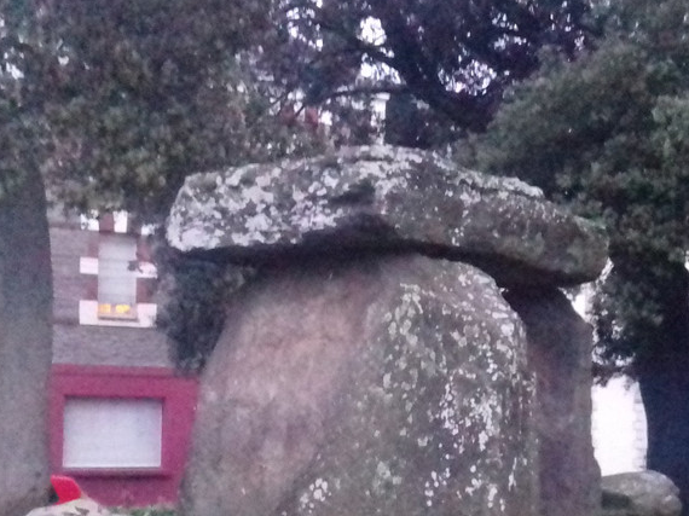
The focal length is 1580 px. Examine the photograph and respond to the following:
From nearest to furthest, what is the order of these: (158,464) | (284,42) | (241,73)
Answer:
(241,73), (284,42), (158,464)

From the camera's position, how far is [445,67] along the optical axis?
18.5 m

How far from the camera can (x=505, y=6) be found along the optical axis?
57.8ft

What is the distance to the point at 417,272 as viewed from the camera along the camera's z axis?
9.66 m

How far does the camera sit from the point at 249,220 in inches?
389

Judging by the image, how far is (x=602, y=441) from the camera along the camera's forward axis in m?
35.3

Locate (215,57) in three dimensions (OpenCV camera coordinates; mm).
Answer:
(-1040, -1621, 12925)

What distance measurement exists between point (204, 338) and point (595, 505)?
660 cm

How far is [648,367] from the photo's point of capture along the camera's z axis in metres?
18.6

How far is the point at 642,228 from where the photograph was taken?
1393 cm

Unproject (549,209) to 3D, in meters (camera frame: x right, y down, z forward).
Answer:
(1.41, -0.33, 10.87)

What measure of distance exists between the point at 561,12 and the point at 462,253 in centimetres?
784

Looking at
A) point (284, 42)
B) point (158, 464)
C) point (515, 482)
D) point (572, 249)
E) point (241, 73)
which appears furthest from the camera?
point (158, 464)

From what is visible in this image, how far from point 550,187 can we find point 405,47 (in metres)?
3.86

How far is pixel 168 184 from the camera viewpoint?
1271cm

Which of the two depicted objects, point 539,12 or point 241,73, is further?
point 539,12

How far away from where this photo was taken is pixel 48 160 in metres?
12.0

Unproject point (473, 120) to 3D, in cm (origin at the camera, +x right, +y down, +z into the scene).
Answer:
(149, -159, 1831)

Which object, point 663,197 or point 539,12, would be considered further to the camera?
point 539,12

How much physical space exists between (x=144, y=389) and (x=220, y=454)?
21.5 meters

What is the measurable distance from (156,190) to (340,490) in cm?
413

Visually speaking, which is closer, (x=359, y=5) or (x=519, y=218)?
(x=519, y=218)

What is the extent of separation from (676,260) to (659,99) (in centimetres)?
141
